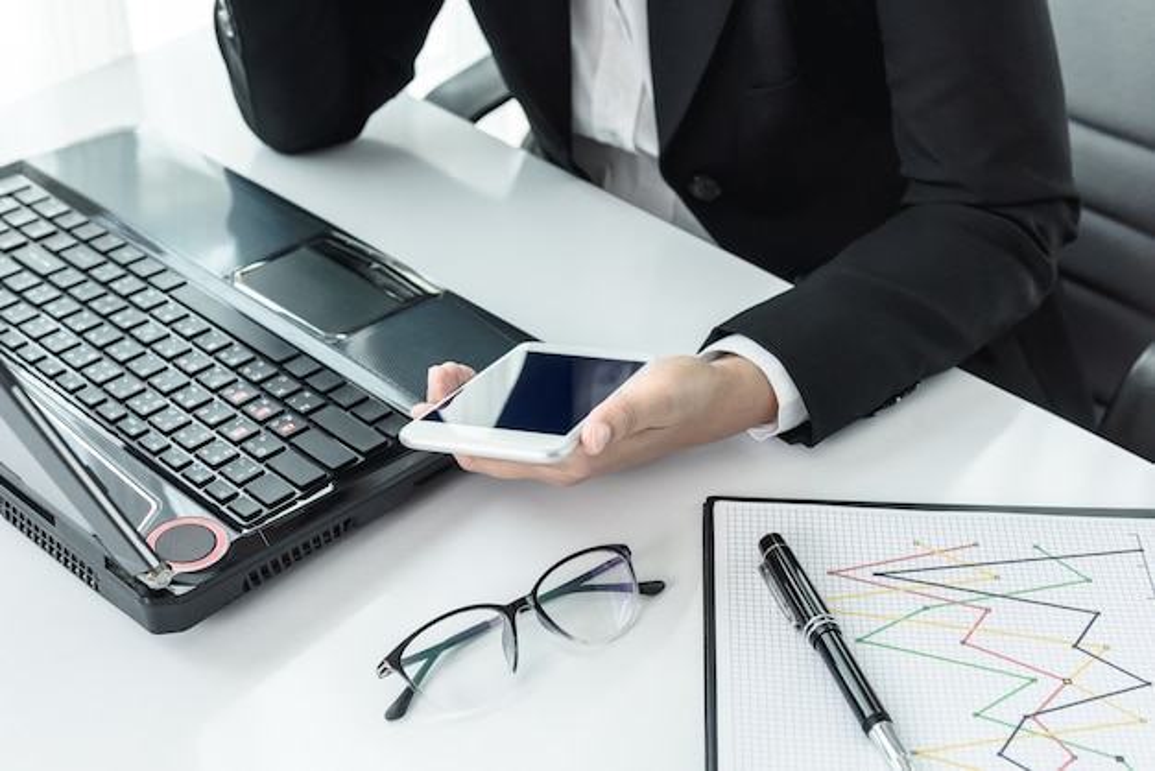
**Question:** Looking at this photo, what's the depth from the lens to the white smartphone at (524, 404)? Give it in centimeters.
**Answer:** Close to 97.5 centimeters.

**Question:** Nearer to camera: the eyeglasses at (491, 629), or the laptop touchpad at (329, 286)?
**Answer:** It looks like the eyeglasses is nearer.

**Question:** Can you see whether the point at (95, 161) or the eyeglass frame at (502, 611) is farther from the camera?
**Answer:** The point at (95, 161) is the farther one.

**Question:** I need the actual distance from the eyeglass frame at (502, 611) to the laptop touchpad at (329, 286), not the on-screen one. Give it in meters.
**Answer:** It comes to 0.272 meters.

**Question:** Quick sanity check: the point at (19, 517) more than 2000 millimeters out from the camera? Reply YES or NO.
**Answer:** NO

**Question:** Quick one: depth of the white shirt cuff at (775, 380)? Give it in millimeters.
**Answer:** Maybe 1035 millimeters.

